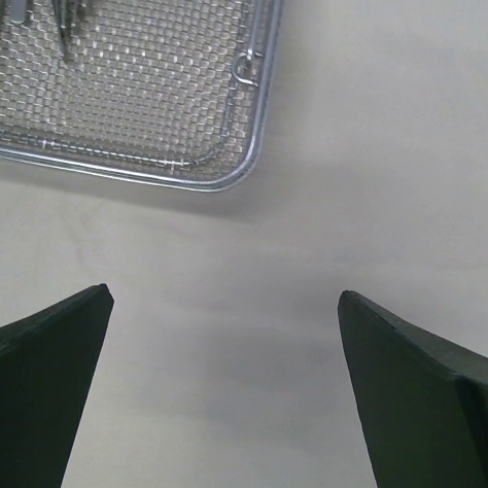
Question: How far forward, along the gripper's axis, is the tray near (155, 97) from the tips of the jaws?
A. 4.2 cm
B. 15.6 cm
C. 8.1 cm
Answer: B. 15.6 cm

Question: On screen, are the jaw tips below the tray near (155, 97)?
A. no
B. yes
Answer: B. yes

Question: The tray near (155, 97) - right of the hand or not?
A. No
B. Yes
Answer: A. No

